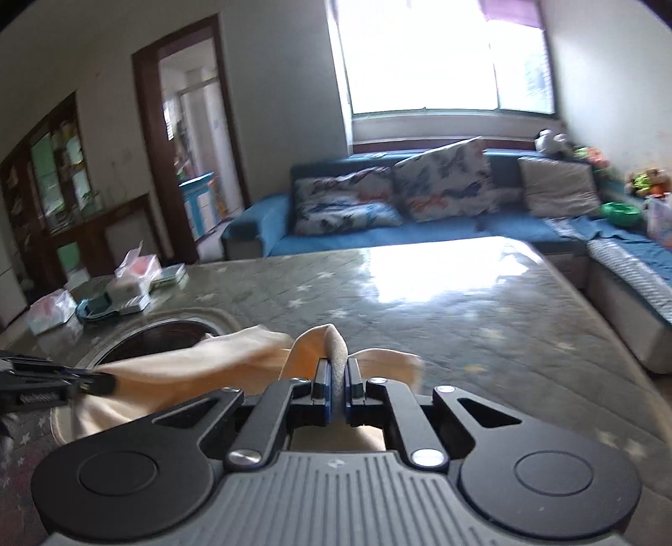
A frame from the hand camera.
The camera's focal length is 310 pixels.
proximity winner the point at (565, 266) vs the point at (129, 233) = The point at (565, 266)
front-most of the point at (518, 346), the point at (153, 317) = The point at (518, 346)
direct distance the point at (197, 68)–the point at (184, 103) = 2 ft
real distance the point at (565, 266) to the point at (518, 346) = 5 ft
the point at (264, 202) depth = 6 ft
Euclidean the point at (129, 233)–the point at (264, 202) = 5 ft
